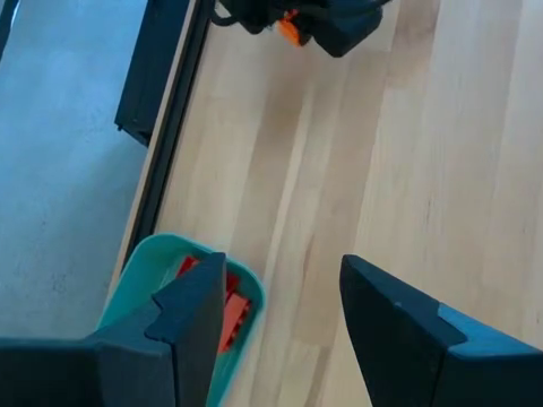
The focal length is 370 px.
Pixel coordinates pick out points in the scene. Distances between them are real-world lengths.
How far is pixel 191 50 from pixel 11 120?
141.9 cm

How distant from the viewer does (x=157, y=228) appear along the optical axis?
1.502 feet

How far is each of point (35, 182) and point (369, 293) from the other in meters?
1.649

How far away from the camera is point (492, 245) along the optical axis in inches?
16.49

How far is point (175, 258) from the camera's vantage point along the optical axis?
42.6 cm

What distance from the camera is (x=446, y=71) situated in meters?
0.463

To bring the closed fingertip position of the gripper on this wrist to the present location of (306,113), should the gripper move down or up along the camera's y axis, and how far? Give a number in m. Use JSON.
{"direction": "up", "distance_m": 0.135}

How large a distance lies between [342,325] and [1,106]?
5.743 feet

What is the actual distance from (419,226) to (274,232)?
0.549 feet

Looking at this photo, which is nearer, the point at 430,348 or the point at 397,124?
the point at 430,348

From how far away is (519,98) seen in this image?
448 mm

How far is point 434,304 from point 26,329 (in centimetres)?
159.8

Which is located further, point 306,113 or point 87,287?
point 87,287

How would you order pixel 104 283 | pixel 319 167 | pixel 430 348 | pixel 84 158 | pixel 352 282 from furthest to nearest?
1. pixel 84 158
2. pixel 104 283
3. pixel 319 167
4. pixel 352 282
5. pixel 430 348

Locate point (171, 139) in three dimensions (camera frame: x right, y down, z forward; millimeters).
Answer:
(-130, -83, 469)

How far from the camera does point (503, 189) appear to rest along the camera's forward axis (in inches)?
16.91

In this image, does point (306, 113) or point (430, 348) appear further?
point (306, 113)

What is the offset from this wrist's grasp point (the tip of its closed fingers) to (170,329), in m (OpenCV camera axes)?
(-0.021, 0.001, -0.048)

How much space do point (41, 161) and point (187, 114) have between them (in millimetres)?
1258

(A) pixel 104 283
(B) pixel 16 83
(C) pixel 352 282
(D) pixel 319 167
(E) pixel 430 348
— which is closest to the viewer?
(E) pixel 430 348

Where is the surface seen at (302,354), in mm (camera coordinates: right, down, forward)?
(35, 171, 415)

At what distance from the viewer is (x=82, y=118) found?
4.769 feet

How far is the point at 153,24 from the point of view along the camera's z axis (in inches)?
36.12

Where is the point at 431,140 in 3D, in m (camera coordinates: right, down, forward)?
(0.191, -0.075, 0.449)

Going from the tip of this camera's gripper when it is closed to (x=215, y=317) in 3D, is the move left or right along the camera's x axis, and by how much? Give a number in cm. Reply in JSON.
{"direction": "left", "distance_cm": 1.7}

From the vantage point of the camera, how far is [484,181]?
0.433 metres

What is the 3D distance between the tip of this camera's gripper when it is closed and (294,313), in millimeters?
333
